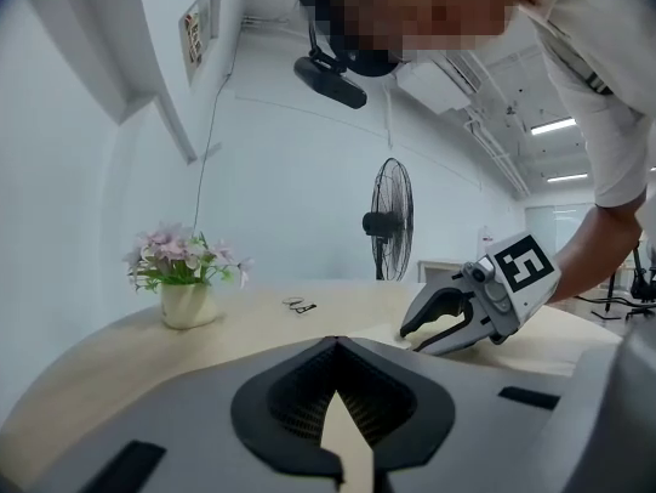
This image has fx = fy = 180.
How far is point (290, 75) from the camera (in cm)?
137.4
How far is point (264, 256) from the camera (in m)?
1.322
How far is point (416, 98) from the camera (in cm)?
188.6
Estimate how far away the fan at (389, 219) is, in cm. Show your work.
Actual span ≈ 29.1 cm
Edges: (363, 219), (412, 219)
Span in the image = 412 - 363 = 49 px
Distance from the camera = focal length × actual span / span in the image = 180 × 29.1 / 49 = 106.9 cm
